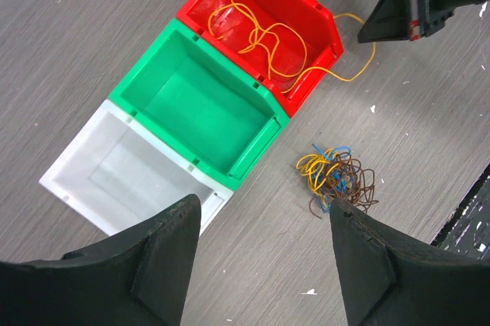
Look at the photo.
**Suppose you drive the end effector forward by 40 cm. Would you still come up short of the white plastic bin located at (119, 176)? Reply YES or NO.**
NO.

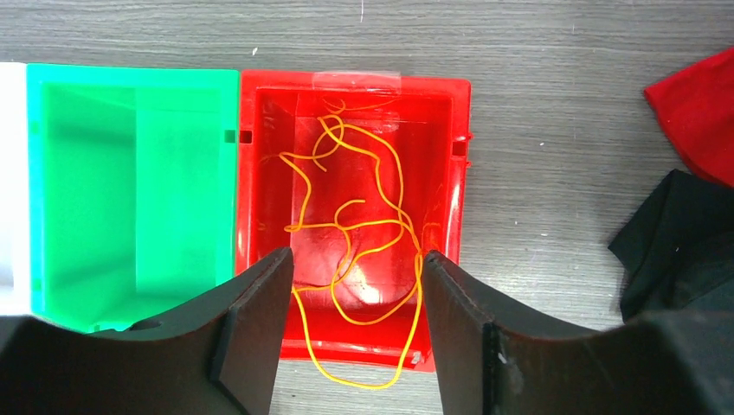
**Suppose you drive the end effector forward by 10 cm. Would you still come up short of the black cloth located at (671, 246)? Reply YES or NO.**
NO.

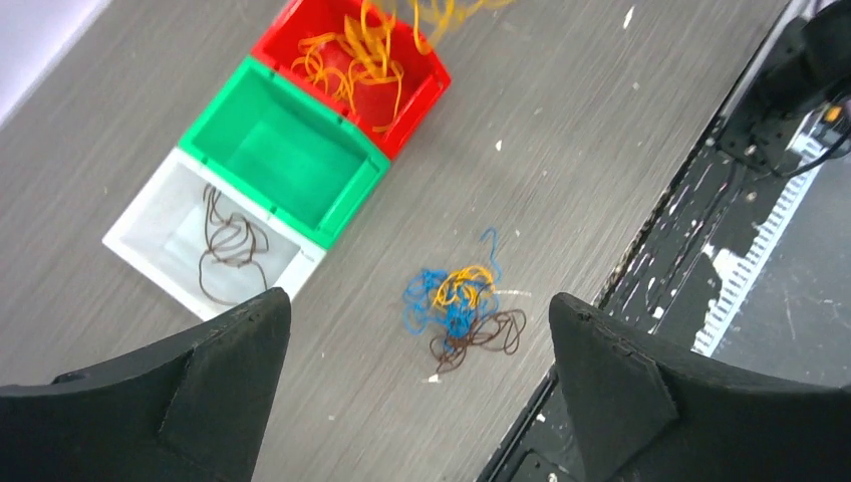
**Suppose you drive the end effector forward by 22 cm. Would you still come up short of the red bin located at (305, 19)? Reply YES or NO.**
YES.

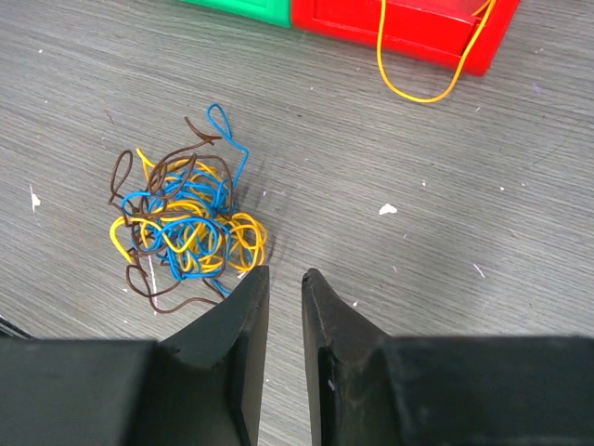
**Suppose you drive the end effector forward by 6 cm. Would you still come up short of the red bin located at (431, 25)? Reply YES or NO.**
YES.

